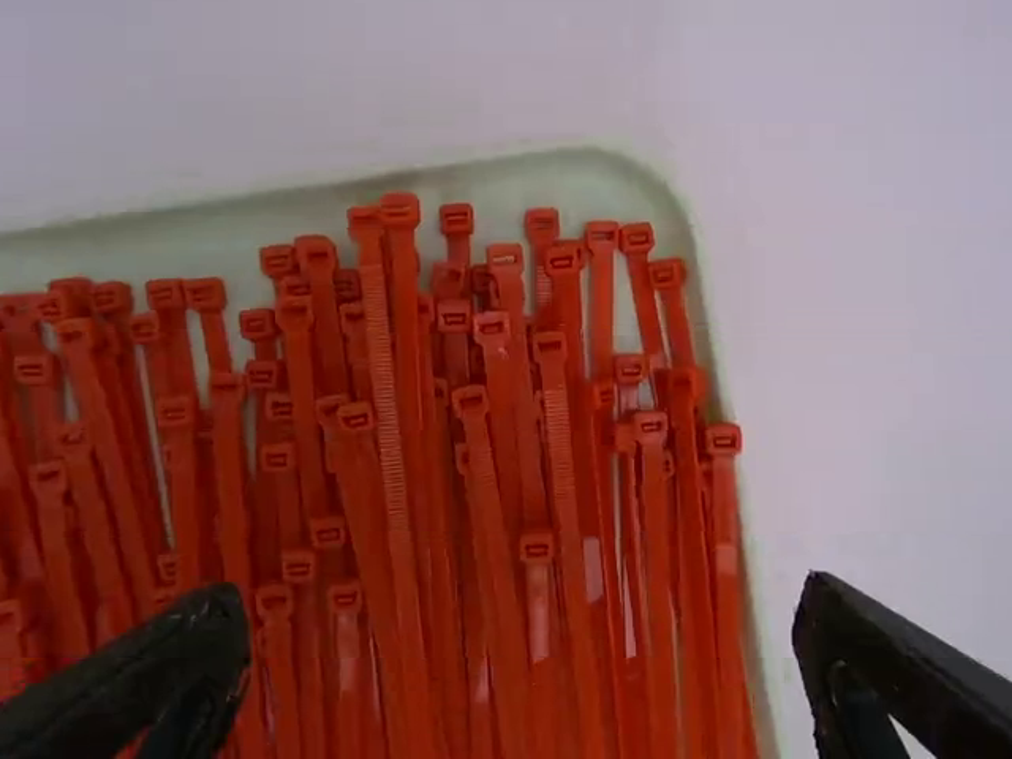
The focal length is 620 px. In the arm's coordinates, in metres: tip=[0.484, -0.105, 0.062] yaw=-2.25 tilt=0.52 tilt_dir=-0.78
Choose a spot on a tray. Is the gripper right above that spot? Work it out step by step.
Tray: at (631, 169)
Where the gripper would land: (507, 528)
Offset right in the image ≈ 0.035 m
Offset up in the image ≈ 0.099 m
Image right, in the arm's axes = (cos(yaw), sin(yaw)) = (cos(-2.25), sin(-2.25)) = (-0.628, -0.778)
Image up, in the arm's axes = (-sin(yaw), cos(yaw)) = (0.778, -0.628)
Move = offset right * image right + offset up * image up = 0.035 * (-0.628, -0.778) + 0.099 * (0.778, -0.628) = (0.055, -0.089) m
Goal = tip + move = (0.484, -0.105) + (0.055, -0.089) = (0.539, -0.194) m
Length of the move = sqrt(0.055^2 + (-0.089)^2) = 0.105 m
Lined up (within 0.02 m)? 0.105 >= 0.02, so no
